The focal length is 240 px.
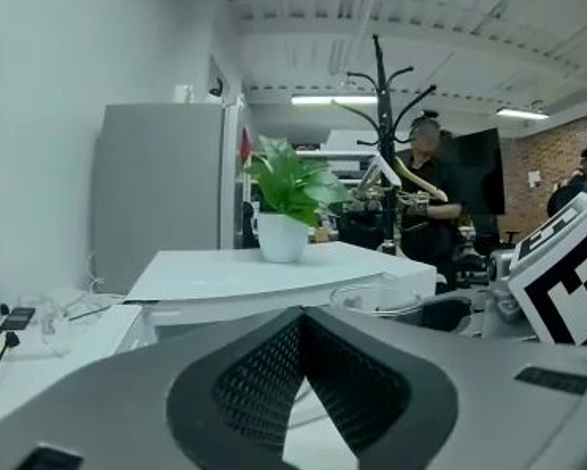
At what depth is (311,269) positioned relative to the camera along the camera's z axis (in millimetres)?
380

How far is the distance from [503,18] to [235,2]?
2.581 meters

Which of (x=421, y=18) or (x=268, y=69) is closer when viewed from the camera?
(x=421, y=18)

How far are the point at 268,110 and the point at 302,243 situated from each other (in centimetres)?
358.8

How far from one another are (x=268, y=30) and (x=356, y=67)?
134.1 cm

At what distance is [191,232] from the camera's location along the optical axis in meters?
0.806

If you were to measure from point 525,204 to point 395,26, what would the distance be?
4519 millimetres

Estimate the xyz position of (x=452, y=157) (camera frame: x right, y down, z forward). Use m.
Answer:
(1.452, -0.651, 1.835)

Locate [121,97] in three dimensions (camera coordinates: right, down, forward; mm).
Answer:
(-814, -596, 861)

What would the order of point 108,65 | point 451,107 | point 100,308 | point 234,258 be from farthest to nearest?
1. point 451,107
2. point 108,65
3. point 100,308
4. point 234,258

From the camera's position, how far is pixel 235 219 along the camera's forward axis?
0.865 meters

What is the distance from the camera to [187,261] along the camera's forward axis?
0.412m

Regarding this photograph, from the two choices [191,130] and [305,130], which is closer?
[191,130]

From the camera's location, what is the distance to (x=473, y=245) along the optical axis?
9.339ft

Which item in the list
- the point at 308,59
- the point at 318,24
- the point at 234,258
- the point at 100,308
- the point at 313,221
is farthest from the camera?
the point at 308,59

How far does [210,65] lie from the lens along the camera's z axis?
4.271 feet

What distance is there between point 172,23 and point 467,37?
9.013 feet

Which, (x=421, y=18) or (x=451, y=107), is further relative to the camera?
(x=451, y=107)

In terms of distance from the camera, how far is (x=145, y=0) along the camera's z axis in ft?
2.556

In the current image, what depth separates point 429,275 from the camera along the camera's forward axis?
36.2cm

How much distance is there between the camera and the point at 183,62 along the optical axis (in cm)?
122.4

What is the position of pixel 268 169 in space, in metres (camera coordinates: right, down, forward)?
(-0.038, -0.099, 0.352)

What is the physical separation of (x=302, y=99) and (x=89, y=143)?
2469 mm
